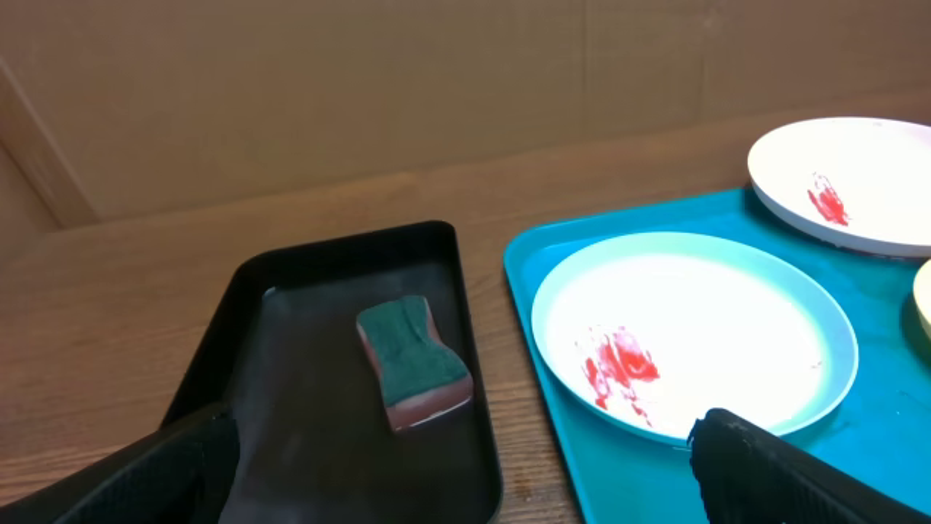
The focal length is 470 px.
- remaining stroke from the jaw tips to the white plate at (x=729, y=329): 19 centimetres.
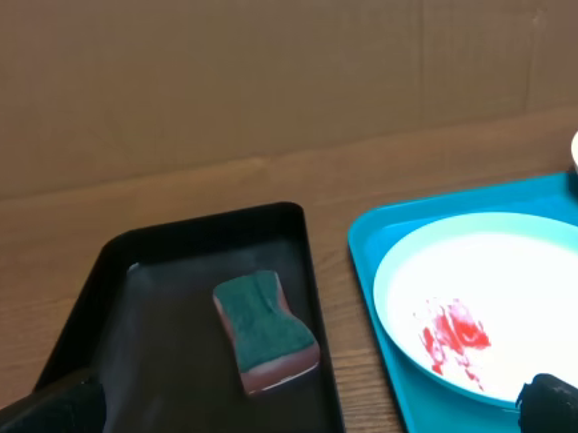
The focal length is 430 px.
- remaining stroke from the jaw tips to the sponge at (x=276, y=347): 15 centimetres.
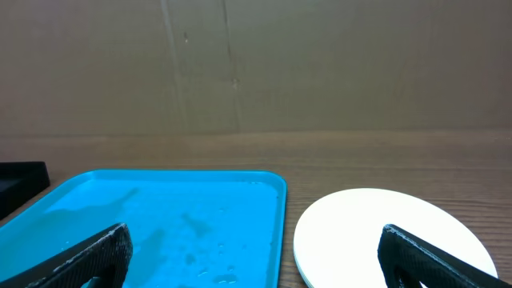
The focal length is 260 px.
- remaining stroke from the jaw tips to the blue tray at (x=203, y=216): 23 centimetres.
